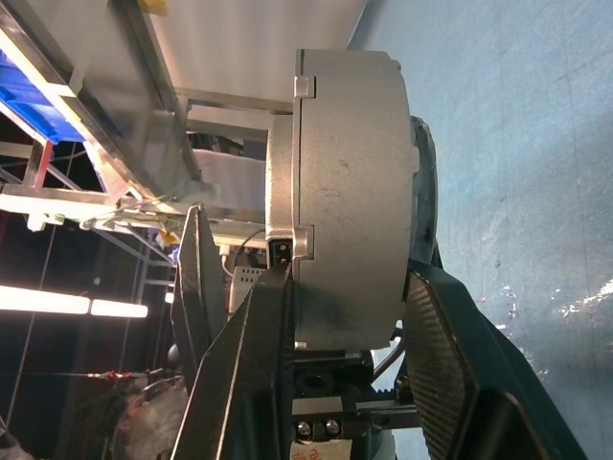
I'm checking: the motor housing seen at 350,196 further than 17 cm from the camera?

No

What distance separates point 163,99 from the camera?

About 96.8 cm

Find the distance between point 538,45 and the camera.

About 21.0 cm

